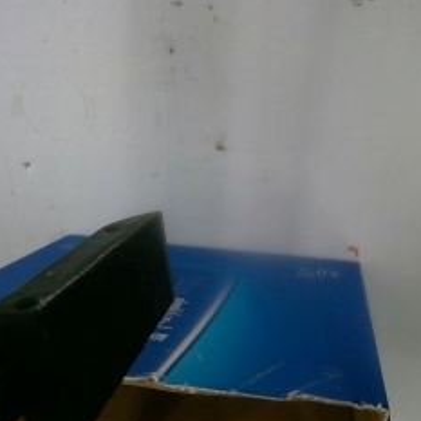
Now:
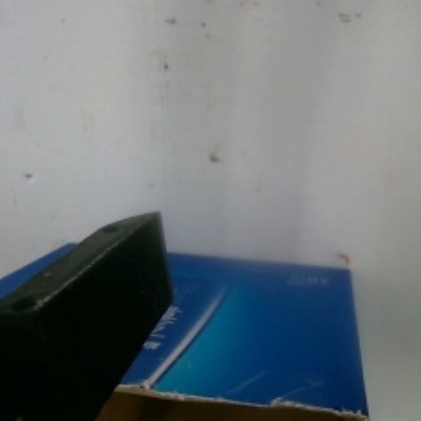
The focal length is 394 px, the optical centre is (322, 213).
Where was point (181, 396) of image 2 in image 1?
[192, 389]
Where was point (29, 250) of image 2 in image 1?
[27, 242]
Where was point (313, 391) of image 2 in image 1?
[330, 383]
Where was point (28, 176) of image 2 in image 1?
[26, 165]
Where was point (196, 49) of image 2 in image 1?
[202, 33]
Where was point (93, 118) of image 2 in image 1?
[94, 104]
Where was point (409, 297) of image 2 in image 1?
[419, 291]
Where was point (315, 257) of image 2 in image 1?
[323, 250]
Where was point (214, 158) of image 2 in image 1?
[220, 146]
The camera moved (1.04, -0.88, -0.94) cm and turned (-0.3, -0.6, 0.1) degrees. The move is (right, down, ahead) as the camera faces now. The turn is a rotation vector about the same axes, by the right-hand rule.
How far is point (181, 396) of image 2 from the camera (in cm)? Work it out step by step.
In image 1: (192, 389)
Lens distortion: small
With the camera's turn undone = (192, 389) rotated by (0.3, 0.6, -0.1) degrees = (197, 386)
Shift in x = 197 - 181 = 16 px
Pixels from centre = 197 - 322 = -125 px
Depth = (focal length * move right - pixels from centre * move ahead) / shift = (394 * 1.04 - (-125) * (-0.94)) / 16 = (409.76 - 117.5) / 16 = 292.26 / 16 = 18.3 cm
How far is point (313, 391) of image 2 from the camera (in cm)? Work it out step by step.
In image 1: (330, 383)
Lens distortion: small
With the camera's turn undone = (330, 383) rotated by (0.3, 0.6, -0.1) degrees = (334, 381)
Shift in x = 334 - 313 = 21 px
Pixels from centre = 334 - 322 = 12 px
Depth = (focal length * move right - pixels from centre * move ahead) / shift = (394 * 1.04 - 12 * (-0.94)) / 21 = (409.76 - (-11.28)) / 21 = 421.04 / 21 = 20.0 cm
